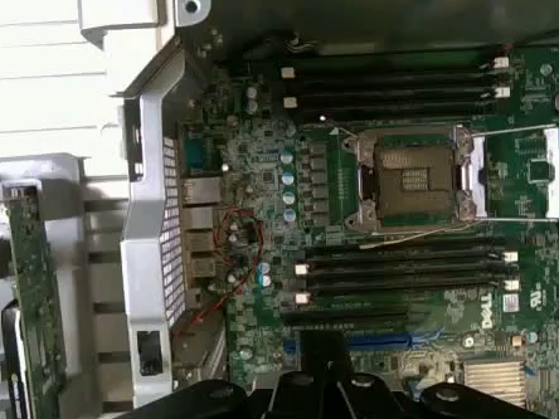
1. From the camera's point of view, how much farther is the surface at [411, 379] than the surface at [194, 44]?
By about 0.122 m.
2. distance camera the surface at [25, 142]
Its depth is about 0.377 m.
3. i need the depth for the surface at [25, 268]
Estimated at 0.306 m.
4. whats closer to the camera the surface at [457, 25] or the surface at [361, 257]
The surface at [457, 25] is closer.
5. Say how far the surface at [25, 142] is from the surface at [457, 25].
Looks like 0.318 m.
